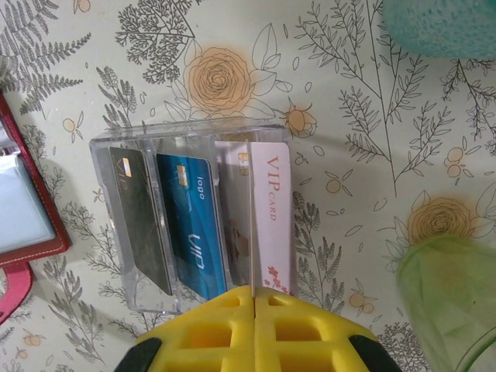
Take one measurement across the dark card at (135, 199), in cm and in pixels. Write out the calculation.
True size ≈ 8.3 cm
Edge pixels: (125, 149), (152, 280)
Size in the image = √((152 − 125)² + (280 − 149)²) = 134 px
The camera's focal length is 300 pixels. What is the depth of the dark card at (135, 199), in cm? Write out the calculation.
Depth = focal length × true size ÷ size in the image = 300 × 8.3 ÷ 134 = 18.6 cm
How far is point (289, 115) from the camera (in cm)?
18.8
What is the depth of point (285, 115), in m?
0.188
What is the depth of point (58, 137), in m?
0.201
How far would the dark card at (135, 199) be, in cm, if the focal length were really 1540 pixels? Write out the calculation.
Depth = focal length × true size ÷ size in the image = 1540 × 8.3 ÷ 134 = 95.4 cm
